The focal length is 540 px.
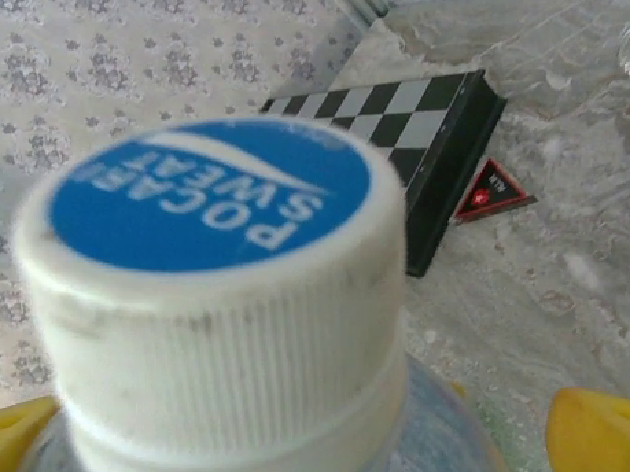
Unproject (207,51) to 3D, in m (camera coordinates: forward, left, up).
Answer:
(0.668, 0.135, 0.234)

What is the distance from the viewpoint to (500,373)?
34.6cm

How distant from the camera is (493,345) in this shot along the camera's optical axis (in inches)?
14.17

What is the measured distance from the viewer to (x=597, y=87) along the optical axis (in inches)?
15.97

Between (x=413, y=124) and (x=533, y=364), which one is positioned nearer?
(x=533, y=364)

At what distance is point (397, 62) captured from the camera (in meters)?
0.63

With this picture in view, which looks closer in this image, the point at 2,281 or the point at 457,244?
the point at 457,244

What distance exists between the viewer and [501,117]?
461 mm

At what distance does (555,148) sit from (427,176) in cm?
9.8

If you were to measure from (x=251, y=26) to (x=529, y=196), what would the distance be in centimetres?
45.6

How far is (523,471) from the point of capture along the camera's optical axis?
30.7cm

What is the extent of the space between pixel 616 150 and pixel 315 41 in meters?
0.48

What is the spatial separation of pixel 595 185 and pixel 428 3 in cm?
38.3

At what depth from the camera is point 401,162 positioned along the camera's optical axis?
0.46 m

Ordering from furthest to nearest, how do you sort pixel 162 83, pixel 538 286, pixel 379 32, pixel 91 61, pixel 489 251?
1. pixel 379 32
2. pixel 162 83
3. pixel 91 61
4. pixel 489 251
5. pixel 538 286

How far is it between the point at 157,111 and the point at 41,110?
0.13 m

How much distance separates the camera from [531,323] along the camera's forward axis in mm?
349

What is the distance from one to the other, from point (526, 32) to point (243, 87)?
0.36 m

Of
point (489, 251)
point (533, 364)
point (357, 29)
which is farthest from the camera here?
point (357, 29)

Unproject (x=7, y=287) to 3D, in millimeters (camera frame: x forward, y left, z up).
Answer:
(610, 351, -59)

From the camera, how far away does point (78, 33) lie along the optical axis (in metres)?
0.58

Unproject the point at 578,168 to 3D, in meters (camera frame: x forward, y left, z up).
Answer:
(0.382, -0.190, 0.049)
